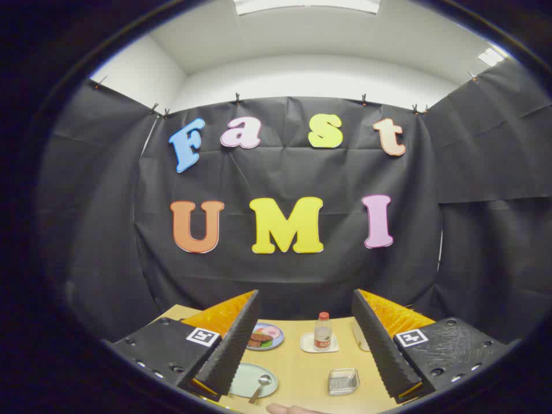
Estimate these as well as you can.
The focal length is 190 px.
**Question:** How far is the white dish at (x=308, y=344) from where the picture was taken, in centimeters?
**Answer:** 51.0 cm

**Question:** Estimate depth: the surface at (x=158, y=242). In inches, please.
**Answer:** 36.8 in

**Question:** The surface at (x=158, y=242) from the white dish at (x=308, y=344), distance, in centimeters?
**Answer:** 99.4 cm

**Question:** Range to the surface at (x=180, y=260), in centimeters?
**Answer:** 91.4 cm

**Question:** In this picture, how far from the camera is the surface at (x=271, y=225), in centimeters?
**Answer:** 88.3 cm

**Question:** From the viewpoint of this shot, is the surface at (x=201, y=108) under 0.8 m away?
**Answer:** No

